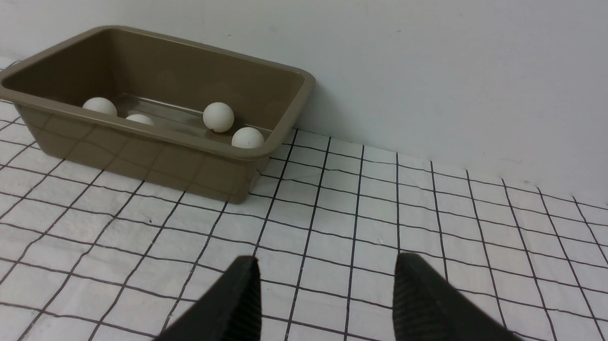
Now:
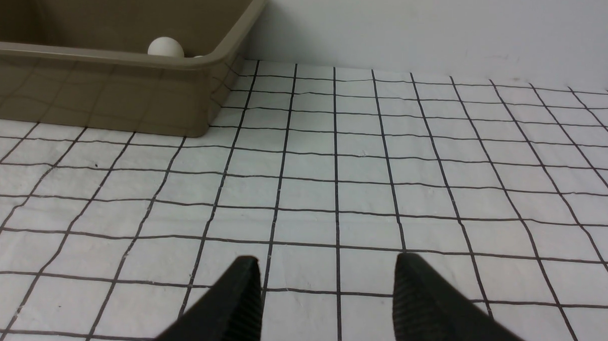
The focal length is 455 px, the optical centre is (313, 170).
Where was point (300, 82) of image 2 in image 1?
[331, 158]
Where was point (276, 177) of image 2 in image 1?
[300, 255]
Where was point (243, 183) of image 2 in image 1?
[272, 257]
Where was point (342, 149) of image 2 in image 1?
[360, 234]
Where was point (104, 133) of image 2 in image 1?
[158, 189]
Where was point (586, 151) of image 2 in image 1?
[577, 268]
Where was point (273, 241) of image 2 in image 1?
[291, 319]
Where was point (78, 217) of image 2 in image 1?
[133, 271]
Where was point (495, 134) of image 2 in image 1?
[498, 238]
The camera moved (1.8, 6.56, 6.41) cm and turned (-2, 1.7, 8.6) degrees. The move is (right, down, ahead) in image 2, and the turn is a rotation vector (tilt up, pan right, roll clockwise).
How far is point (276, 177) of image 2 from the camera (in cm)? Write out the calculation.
Same point in image 1: (300, 255)
Lens distortion: small
Without the rotation = (300, 255) rotated by (2, -1.7, -8.6) degrees = (298, 241)
Disparity in y = 241 - 177 = 64 px
Pixels from centre = 241 - 170 = 71 px
Depth = (focal length * move down - pixels from centre * move ahead) / disparity = (455 * 6.56 - 71 * 6.41) / 64 = (2984.8 - 455.11) / 64 = 2529.69 / 64 = 39.5 cm
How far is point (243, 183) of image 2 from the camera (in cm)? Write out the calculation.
Same point in image 1: (272, 257)
Lens distortion: small
Without the rotation = (272, 257) rotated by (2, -1.7, -8.6) degrees = (271, 247)
Disparity in y = 247 - 183 = 64 px
Pixels from centre = 247 - 170 = 77 px
Depth = (focal length * move down - pixels from centre * move ahead) / disparity = (455 * 6.56 - 77 * 6.41) / 64 = (2984.8 - 493.57) / 64 = 2491.23 / 64 = 38.9 cm
